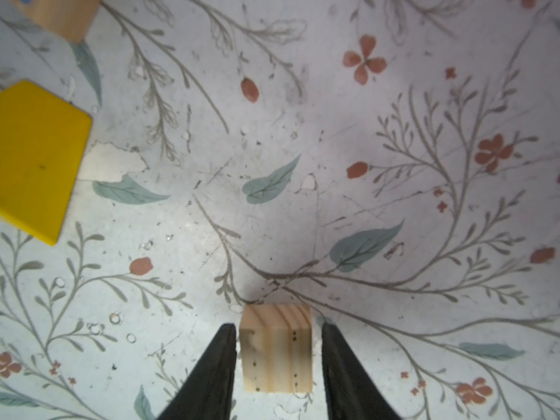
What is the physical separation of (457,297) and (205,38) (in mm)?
141

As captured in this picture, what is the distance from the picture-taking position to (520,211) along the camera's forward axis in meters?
0.092

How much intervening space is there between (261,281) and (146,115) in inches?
3.11

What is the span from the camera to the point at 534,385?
11.1 cm

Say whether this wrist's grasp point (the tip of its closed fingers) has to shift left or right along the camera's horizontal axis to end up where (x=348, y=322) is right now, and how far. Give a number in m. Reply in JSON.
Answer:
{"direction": "right", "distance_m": 0.033}

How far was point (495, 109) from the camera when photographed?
0.277 ft

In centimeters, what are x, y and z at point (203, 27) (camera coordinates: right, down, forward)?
(-2.7, -6.1, 8.2)

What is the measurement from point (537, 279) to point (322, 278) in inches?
3.51

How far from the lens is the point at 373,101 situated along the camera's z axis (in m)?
0.086

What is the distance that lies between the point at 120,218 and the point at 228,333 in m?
0.065

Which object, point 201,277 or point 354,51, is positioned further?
point 201,277

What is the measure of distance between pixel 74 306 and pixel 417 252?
15.8 centimetres

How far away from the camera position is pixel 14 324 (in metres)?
0.116

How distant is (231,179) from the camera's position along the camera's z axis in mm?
95

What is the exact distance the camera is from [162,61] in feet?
0.281

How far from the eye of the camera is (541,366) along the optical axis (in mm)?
108

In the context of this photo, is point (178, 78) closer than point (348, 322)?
Yes

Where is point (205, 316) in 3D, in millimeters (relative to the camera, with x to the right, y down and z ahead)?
(-35, 47, 110)

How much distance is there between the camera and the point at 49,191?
3.46 inches

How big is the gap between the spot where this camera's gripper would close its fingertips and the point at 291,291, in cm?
1.9

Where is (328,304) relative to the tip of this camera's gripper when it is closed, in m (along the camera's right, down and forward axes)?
(0.023, -0.009, 0.011)

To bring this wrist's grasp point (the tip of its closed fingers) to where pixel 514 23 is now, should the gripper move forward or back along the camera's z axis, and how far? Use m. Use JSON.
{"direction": "back", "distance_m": 0.017}

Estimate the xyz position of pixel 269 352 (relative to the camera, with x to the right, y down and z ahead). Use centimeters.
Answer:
(-0.4, 5.3, 9.4)

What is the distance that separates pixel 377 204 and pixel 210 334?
0.094 m
